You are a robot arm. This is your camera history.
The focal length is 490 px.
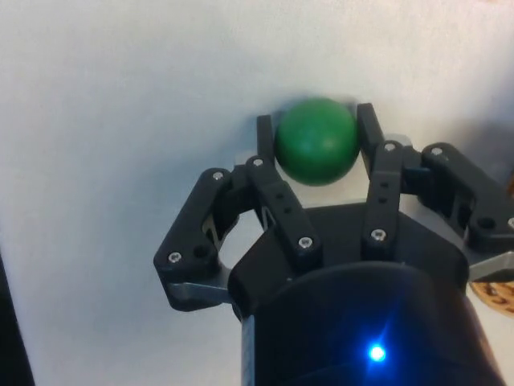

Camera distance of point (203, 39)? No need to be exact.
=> Estimated at 239 mm.
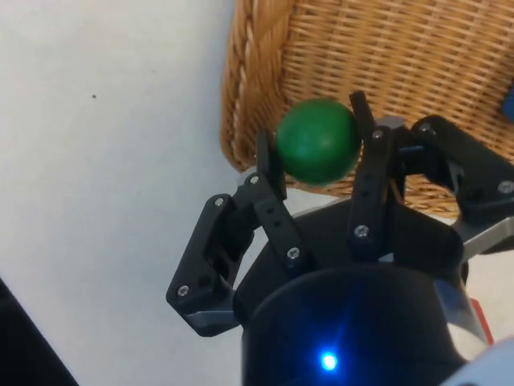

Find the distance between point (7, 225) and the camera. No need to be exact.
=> Looks like 437 mm.
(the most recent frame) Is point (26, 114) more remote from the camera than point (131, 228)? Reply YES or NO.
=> NO
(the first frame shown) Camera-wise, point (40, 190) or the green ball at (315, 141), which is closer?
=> The green ball at (315, 141).
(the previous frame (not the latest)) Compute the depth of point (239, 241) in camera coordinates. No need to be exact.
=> I'd say 310 mm.
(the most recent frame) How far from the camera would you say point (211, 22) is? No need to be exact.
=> Maybe 322 mm.
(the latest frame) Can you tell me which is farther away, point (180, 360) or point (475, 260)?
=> The farther one is point (180, 360).
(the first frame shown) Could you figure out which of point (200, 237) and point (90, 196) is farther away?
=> Point (90, 196) lies farther out.
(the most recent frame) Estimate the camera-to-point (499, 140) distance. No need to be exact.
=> Maybe 349 mm.
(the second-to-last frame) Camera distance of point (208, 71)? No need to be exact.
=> I'd say 247 mm.
